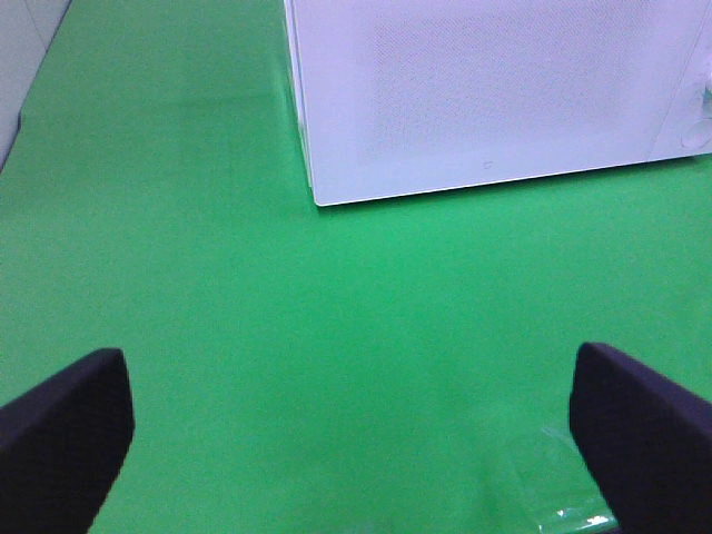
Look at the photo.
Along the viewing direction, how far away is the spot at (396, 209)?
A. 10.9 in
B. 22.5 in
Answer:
B. 22.5 in
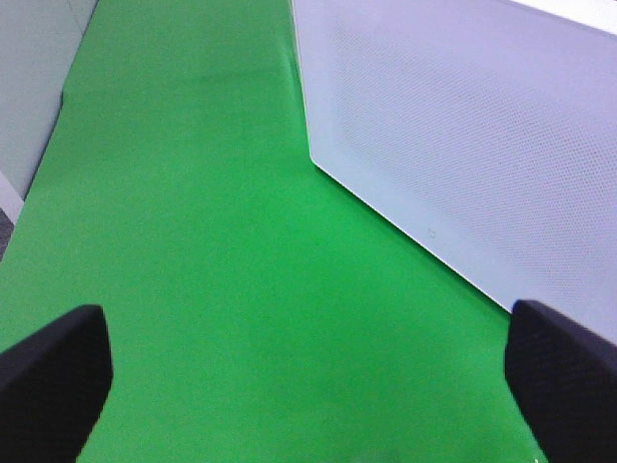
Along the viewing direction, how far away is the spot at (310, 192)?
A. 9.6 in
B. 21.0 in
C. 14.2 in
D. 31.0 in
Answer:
B. 21.0 in
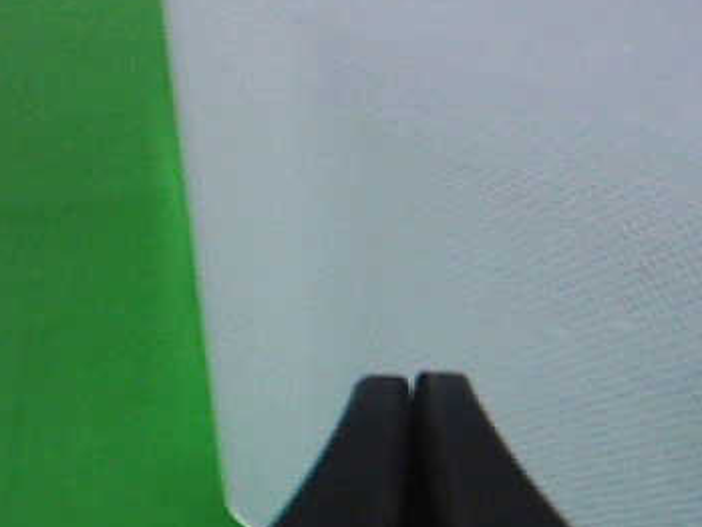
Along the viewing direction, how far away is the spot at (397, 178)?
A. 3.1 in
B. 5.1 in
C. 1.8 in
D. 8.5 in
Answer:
D. 8.5 in
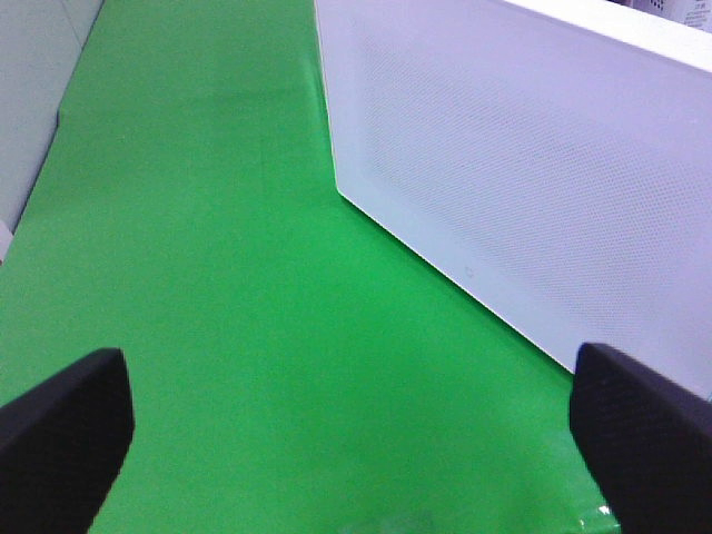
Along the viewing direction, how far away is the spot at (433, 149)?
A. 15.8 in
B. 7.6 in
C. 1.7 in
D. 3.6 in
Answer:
A. 15.8 in
